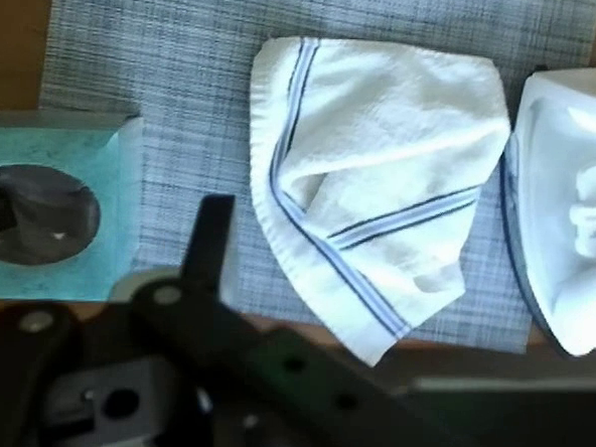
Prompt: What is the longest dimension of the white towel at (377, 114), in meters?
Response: About 0.268 m.

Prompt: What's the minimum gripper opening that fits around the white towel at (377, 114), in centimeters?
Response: About 18.3 cm.

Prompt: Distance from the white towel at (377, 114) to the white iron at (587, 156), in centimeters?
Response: About 16.4 cm.

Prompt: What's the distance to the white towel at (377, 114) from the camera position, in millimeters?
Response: About 596 mm.

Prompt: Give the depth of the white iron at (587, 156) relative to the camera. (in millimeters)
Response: About 566 mm.

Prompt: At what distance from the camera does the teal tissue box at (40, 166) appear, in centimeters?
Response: About 47.9 cm.

